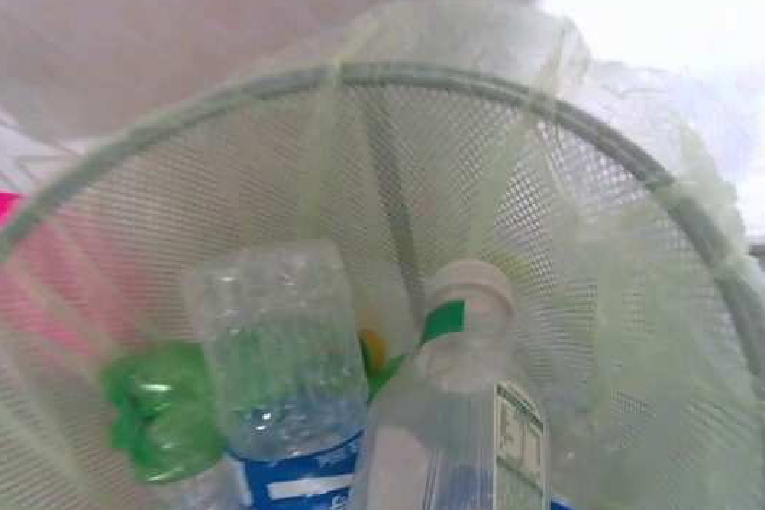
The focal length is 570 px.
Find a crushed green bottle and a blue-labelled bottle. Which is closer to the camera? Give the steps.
Crushed green bottle: pixel (160, 410), depth: about 23.6 cm
Blue-labelled bottle: pixel (276, 391), depth: about 21.2 cm
Comparison: 21.2 < 23.6
Closer: blue-labelled bottle
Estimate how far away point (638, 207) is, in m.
0.169
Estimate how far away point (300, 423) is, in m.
0.213
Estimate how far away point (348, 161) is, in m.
0.230
